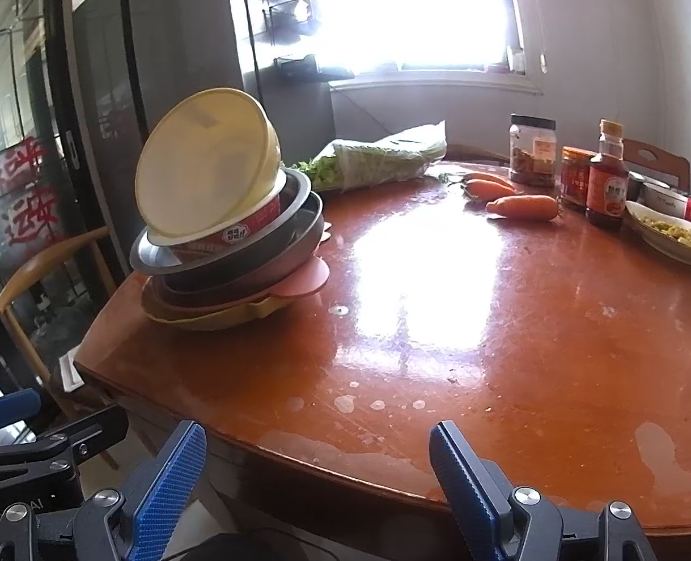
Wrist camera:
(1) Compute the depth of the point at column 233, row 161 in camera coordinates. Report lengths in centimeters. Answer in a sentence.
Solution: In this image, the depth of the point at column 233, row 161 is roughly 20.8 cm.
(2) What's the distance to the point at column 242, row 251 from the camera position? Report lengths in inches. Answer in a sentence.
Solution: The camera sees the point at column 242, row 251 at a depth of 7.9 in.
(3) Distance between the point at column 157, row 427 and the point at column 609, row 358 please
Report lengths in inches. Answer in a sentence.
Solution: Taking depth into account, the point at column 157, row 427 and the point at column 609, row 358 are 11.8 in apart.
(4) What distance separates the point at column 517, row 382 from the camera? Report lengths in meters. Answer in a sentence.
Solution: The estimated depth of the point at column 517, row 382 from the camera is 0.172 m.
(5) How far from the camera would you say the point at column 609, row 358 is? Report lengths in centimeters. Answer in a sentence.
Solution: Along the camera's viewing axis, the point at column 609, row 358 is 17.8 cm out.
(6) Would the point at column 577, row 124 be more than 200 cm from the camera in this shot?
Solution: No.
